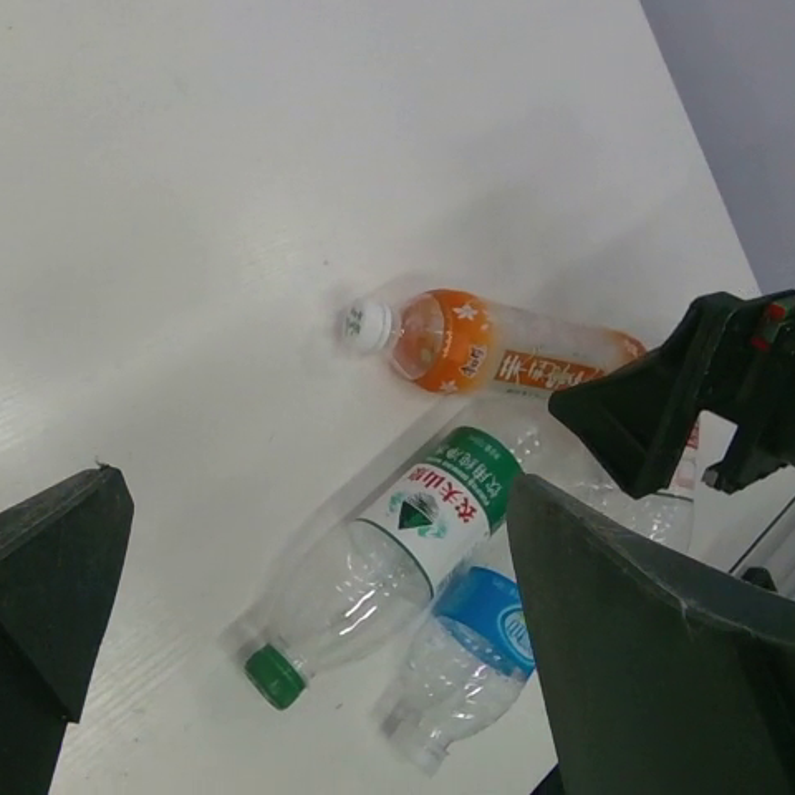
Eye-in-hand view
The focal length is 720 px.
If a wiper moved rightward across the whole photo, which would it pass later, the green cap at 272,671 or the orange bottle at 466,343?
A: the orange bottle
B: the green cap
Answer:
A
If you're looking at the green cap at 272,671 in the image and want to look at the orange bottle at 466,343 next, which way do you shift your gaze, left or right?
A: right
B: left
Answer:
A
